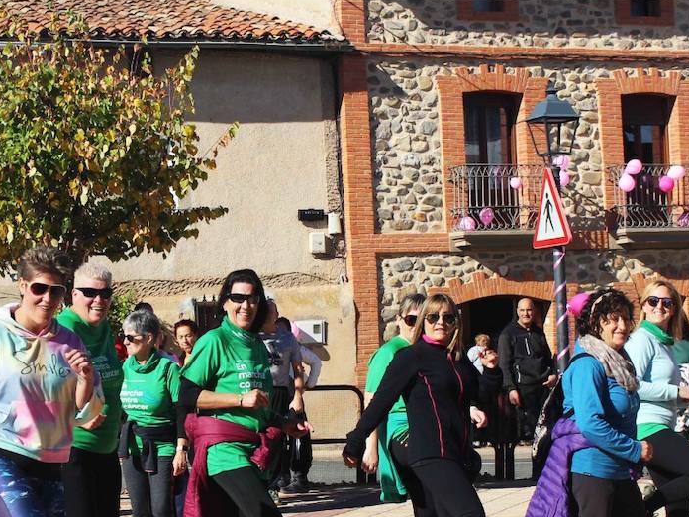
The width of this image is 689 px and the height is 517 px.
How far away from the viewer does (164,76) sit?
22.4m

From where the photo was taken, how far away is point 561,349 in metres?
11.6

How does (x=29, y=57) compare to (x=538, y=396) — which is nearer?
(x=538, y=396)

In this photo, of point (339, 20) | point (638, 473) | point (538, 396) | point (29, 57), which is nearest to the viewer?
point (638, 473)

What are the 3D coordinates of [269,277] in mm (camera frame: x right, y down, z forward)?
(-1136, 293, 23584)

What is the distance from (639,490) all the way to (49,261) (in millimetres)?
3152

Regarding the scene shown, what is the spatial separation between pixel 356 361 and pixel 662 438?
15.6 metres

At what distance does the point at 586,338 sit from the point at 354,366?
16.4 metres

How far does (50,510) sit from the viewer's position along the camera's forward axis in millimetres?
6018

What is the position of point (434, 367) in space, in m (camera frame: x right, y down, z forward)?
(0.45, 0.55, 7.83)

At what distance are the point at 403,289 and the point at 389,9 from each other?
4.38 metres

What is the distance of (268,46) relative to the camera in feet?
76.4

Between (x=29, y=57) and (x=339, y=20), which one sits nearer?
(x=29, y=57)

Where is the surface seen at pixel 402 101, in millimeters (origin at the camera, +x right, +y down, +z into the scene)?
(899, -2446, 24322)

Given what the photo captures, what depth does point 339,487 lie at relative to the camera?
15.9m

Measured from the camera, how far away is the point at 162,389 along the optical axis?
963 cm

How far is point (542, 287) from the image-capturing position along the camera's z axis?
25.1 metres

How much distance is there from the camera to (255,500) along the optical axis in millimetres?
7171

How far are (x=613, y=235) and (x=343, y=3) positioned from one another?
19.2 ft

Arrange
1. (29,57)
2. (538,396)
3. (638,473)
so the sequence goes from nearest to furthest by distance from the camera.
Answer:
(638,473)
(538,396)
(29,57)

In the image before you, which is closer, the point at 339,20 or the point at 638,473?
the point at 638,473

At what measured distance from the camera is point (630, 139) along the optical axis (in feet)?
85.9

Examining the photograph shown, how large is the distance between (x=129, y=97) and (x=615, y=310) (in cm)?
1113
